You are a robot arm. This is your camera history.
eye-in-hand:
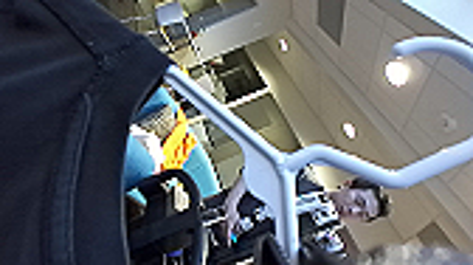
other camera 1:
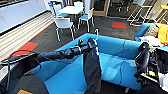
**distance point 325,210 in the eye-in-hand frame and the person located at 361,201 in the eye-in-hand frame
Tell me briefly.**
About 25.1 cm apart.

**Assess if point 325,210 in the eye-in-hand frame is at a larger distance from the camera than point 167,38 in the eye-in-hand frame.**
no

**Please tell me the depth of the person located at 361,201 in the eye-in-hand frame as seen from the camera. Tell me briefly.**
Around 109.3 cm.

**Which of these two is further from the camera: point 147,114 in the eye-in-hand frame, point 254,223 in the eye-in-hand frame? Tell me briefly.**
I'd go with point 147,114 in the eye-in-hand frame.

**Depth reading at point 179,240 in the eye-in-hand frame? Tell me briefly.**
Somewhere near 68.9 cm.

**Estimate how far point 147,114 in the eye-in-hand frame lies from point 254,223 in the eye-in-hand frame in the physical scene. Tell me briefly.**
About 102.5 cm.

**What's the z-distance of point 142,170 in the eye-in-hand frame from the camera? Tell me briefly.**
It's roughly 95.1 cm from the lens.

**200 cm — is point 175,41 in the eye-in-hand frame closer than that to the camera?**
no

